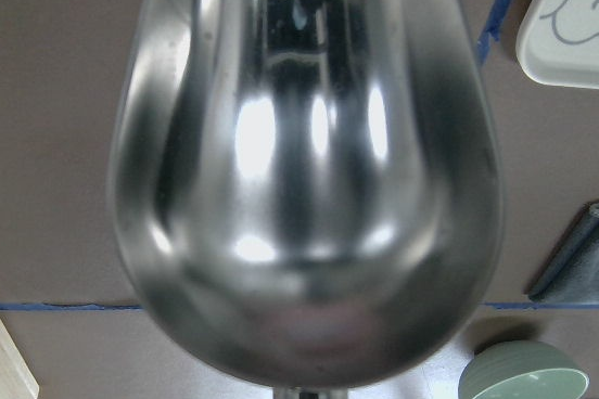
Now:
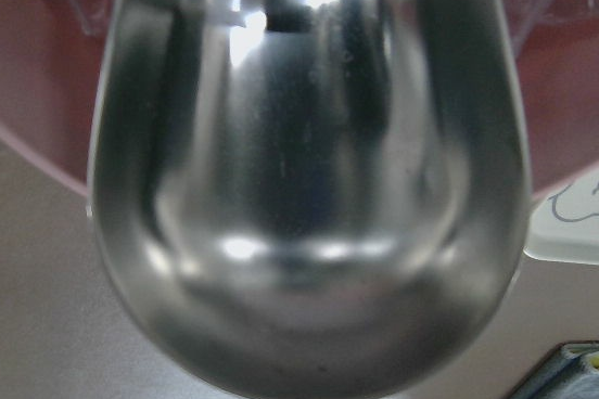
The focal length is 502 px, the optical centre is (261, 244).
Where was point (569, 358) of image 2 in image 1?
[597, 216]
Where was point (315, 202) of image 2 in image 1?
moved
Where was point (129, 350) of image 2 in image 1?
hidden
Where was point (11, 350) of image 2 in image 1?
[63, 213]
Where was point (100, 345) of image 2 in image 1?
hidden
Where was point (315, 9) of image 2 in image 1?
out of view
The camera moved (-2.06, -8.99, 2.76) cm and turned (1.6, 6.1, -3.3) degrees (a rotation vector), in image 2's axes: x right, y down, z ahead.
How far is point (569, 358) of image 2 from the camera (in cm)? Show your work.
In image 1: (597, 216)
Lens distortion: small
Without the rotation = (597, 216) rotated by (-1.6, -6.1, 3.3) degrees = (525, 248)
Shift in y = 248 - 358 = -110 px
Pixels from centre = 248 - 244 = 4 px
Depth = (focal length * move down - pixels from centre * move ahead) / shift = (502 * (-8.99) - 4 * 2.76) / (-110) = (-4512.98 - 11.04) / (-110) = -4524.02 / (-110) = 41.1 cm
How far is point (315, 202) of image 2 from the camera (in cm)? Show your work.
In image 1: it moved, so can't triangulate
Depth by eye ~ 9.5 cm
